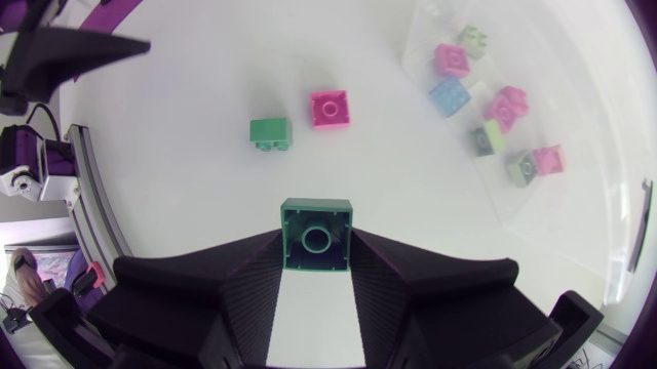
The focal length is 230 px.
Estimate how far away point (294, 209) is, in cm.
9.8
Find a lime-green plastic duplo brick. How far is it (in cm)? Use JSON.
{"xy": [270, 129], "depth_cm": 18.7}
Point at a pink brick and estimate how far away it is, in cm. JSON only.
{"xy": [450, 52], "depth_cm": 19.8}
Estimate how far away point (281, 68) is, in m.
0.221
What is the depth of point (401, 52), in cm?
21.7
